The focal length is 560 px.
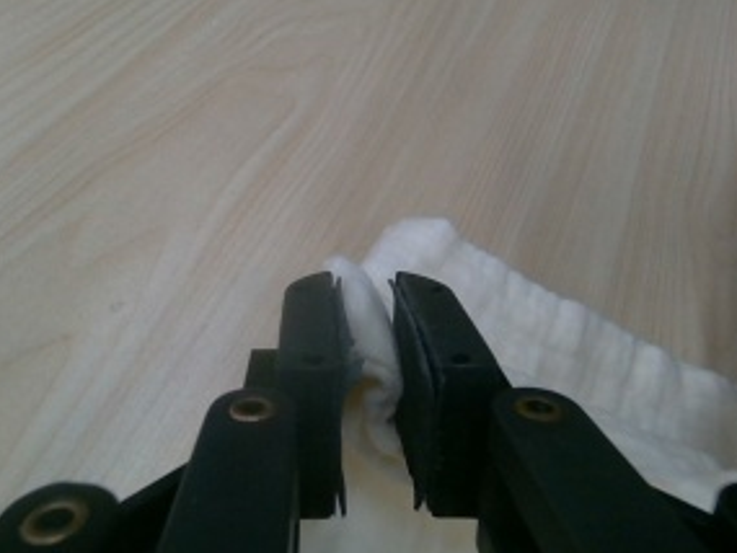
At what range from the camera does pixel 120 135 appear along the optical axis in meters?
0.178

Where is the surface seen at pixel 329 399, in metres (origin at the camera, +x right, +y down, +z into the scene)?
(-0.005, 0.017, 0.076)

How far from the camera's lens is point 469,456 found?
80 millimetres

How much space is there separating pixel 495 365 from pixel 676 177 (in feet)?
0.623

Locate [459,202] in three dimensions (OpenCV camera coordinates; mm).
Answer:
(30, -25, 196)

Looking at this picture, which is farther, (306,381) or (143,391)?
(143,391)

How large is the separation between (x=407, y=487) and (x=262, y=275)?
0.070m

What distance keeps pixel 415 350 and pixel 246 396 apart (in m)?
0.030

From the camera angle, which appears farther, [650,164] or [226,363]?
[650,164]

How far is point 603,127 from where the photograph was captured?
23.7cm

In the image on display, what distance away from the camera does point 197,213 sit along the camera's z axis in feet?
0.553

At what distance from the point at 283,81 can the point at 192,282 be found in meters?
0.094

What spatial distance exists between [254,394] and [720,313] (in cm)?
18.2

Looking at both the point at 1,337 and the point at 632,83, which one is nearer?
the point at 1,337

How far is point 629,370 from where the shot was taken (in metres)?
0.164

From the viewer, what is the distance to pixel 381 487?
0.455 ft

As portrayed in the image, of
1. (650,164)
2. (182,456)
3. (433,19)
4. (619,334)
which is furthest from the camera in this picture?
(433,19)

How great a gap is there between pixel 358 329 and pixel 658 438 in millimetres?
93

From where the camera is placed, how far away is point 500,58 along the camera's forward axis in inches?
9.73

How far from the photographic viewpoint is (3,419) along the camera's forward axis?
0.124 m

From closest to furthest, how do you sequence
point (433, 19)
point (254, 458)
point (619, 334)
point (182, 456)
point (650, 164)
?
point (254, 458), point (182, 456), point (619, 334), point (650, 164), point (433, 19)

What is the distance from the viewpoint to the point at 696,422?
16.1 centimetres

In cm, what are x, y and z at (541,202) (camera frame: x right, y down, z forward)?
(6.0, -2.6, 20.6)
